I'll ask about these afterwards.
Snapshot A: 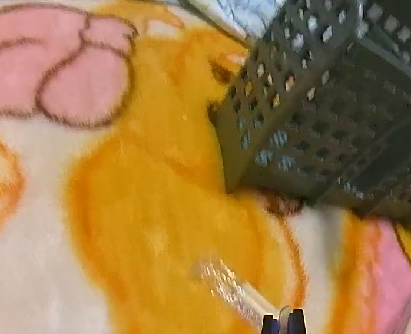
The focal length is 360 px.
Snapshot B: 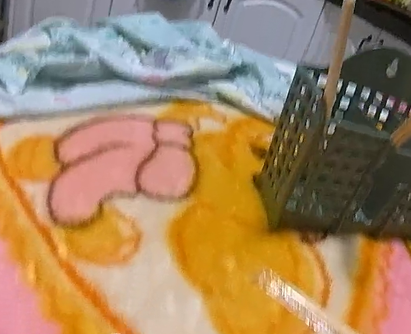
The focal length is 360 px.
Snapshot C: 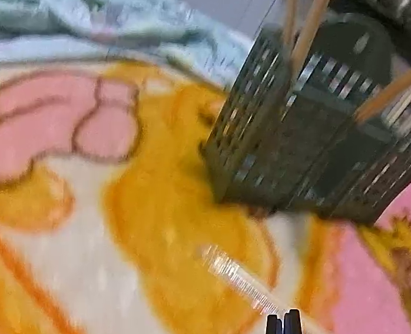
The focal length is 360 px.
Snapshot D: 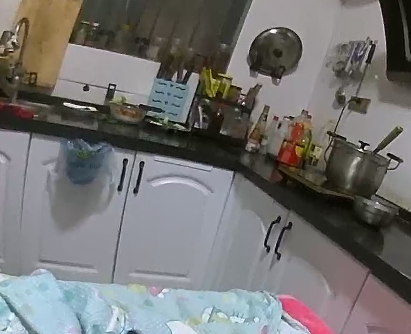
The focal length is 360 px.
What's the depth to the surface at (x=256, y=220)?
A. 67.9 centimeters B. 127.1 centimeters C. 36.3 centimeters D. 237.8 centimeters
B. 127.1 centimeters
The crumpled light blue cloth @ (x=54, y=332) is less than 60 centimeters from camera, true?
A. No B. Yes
B. Yes
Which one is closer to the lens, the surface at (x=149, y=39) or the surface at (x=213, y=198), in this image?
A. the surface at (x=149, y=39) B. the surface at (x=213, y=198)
B. the surface at (x=213, y=198)
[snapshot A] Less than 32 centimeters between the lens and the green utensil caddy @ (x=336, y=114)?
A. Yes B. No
A. Yes
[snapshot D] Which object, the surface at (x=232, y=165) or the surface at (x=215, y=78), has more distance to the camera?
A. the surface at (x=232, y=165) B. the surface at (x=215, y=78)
B. the surface at (x=215, y=78)
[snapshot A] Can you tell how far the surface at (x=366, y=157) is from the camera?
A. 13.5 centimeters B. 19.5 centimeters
B. 19.5 centimeters
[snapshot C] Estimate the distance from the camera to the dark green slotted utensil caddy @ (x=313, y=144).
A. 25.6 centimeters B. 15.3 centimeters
A. 25.6 centimeters
